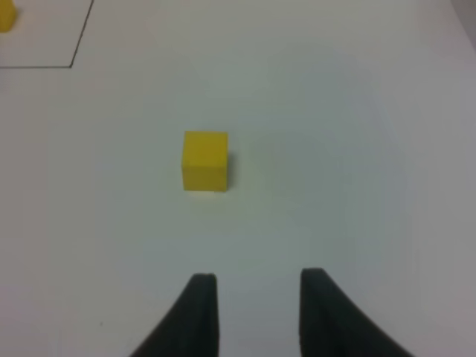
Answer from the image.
From the viewpoint of this photo, the yellow block is 0.393 m away.
To line the gripper up with the yellow block, it needs to move 0.025 m to the left.
